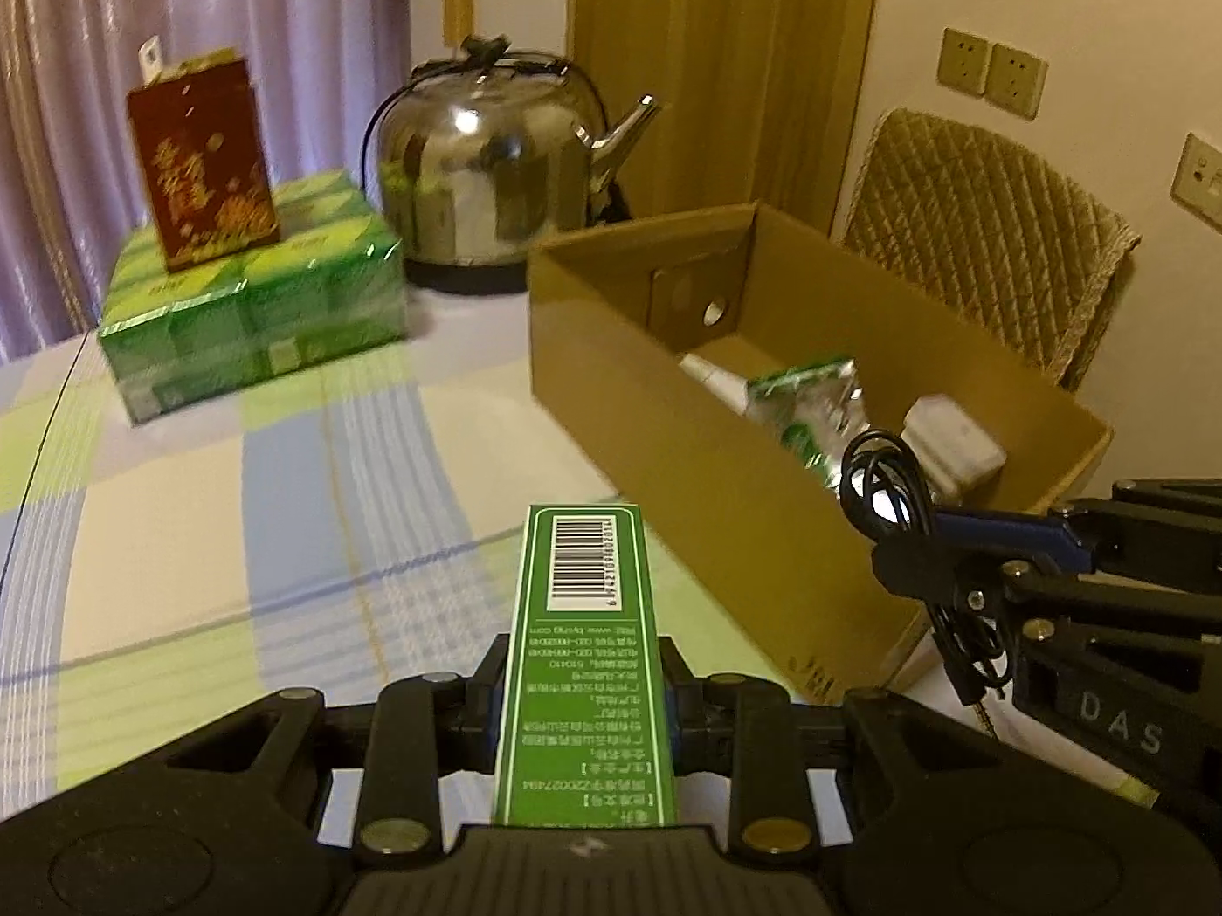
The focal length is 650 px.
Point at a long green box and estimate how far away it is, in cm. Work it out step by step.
Pixel: (578, 635)
Opposite edges: (507, 666), (661, 666)
Span in pixels = 661 − 507 = 154 px
Physical span ≈ 2.9 cm
Depth = focal length × physical span / span in pixels = 650 × 2.9 / 154 = 12.2 cm
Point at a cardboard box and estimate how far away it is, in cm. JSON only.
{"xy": [644, 425], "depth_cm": 36.3}
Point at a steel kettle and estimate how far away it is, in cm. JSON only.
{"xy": [495, 181], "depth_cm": 55.9}
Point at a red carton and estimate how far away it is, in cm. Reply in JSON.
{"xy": [203, 172], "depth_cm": 40.6}
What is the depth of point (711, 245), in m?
0.49
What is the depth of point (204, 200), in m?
0.42
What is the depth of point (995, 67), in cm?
60.3
